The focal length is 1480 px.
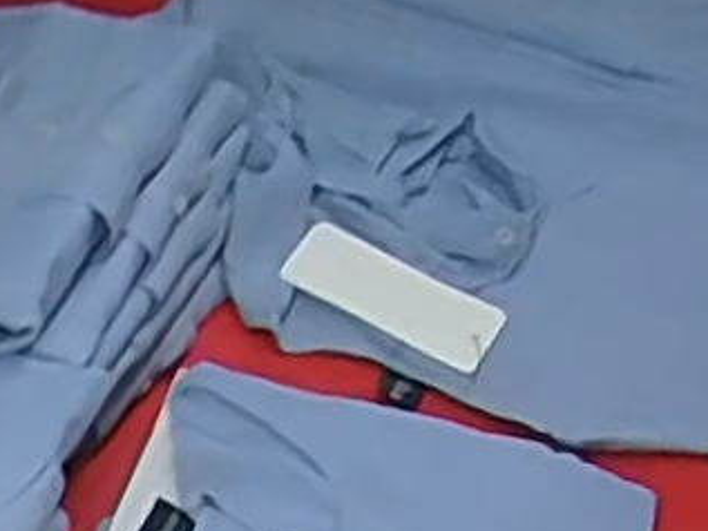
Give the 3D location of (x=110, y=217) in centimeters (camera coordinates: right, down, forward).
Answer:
(-11.0, -2.2, 70.2)

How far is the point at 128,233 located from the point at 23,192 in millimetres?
52

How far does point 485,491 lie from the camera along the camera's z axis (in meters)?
0.723

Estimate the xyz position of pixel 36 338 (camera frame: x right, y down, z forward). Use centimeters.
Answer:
(-13.8, 3.2, 67.6)

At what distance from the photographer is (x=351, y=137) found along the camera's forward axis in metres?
0.889

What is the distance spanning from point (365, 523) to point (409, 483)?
30 mm

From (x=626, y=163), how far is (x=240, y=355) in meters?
0.267

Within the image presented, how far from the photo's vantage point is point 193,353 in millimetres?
808

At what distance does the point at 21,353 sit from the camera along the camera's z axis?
2.216ft

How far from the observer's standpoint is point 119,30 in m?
0.767

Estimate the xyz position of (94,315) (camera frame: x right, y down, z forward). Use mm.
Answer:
(-116, 23, 697)

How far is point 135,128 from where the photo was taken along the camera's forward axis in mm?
724

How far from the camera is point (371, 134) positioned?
0.892 m

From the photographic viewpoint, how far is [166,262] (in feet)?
2.484

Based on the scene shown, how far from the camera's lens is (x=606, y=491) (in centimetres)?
73.9
